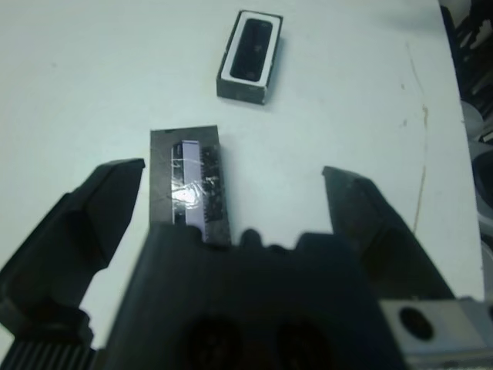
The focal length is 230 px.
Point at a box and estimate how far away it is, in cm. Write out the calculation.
Position in the image: (186, 181)
Opposite edges: (150, 191), (223, 185)
Size in the image = √((223 − 150)² + (191 − 185)²) = 73 px
Real size ≈ 5.3 cm
Depth = focal length × real size ÷ size in the image = 230 × 5.3 ÷ 73 = 16.7 cm
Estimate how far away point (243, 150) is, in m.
0.208
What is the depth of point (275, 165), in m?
0.203
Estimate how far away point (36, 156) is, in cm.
20.2
